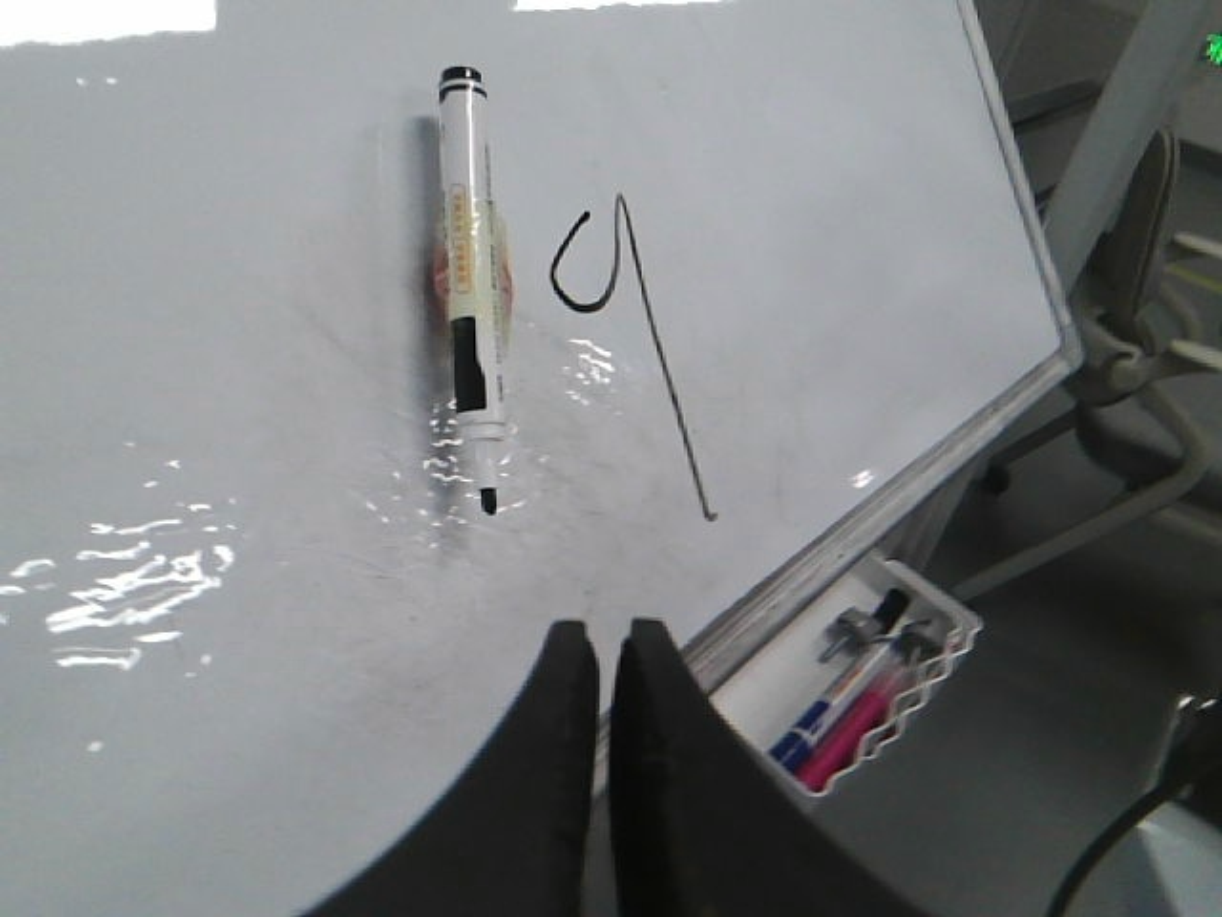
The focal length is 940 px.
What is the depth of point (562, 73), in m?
0.35
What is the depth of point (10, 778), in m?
0.21
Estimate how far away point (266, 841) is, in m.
0.24
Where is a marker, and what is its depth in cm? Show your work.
Pixel: (472, 258)
Endpoints: (457, 67), (490, 513)
Size in pixels = sqrt((490 - 457)^2 + (513 - 67)^2) = 447 px
Real size ≈ 14.2 cm
Depth = focal length * real size / size in pixels = 940 * 14.2 / 447 = 29.9 cm
